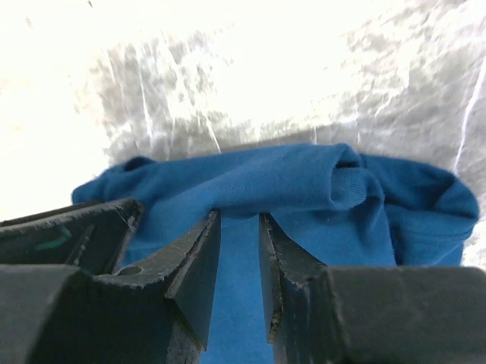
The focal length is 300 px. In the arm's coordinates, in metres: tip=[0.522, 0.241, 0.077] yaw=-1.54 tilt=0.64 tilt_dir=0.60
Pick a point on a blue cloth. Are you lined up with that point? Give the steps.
Blue cloth: at (355, 208)
Spot straight below the gripper: (246, 209)
Offset right in the picture ≈ 0.053 m
Offset up in the picture ≈ -0.002 m
Picture right, in the arm's axes = (cos(yaw), sin(yaw)) = (cos(-1.54), sin(-1.54)) = (0.031, -1.000)
Picture up, in the arm's axes = (-sin(yaw), cos(yaw)) = (1.000, 0.031)
Move = offset right × picture right + offset up × picture up = 0.053 × (0.031, -1.000) + (-0.002) × (1.000, 0.031) = (0.000, -0.053) m
Target = tip + move = (0.522, 0.241) + (0.000, -0.053) = (0.522, 0.188) m
Distance to move = √(0.000² + (-0.053)²) = 0.053 m
Lined up (within 0.02 m)? 0.053 ≥ 0.02, so no
